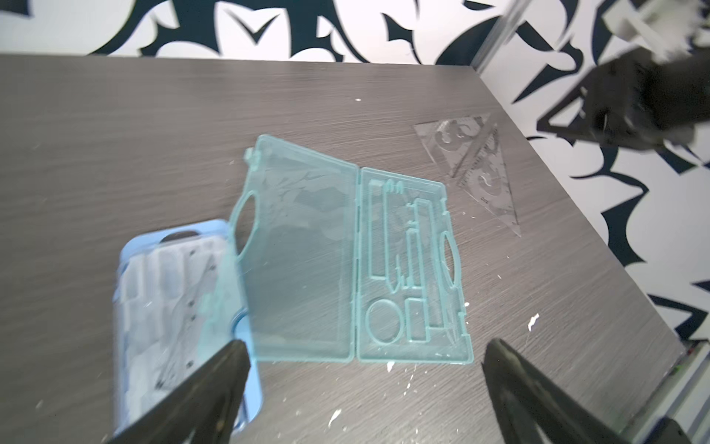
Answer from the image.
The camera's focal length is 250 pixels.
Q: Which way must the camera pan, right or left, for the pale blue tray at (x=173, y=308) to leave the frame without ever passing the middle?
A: right
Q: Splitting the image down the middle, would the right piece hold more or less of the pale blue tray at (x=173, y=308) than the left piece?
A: less
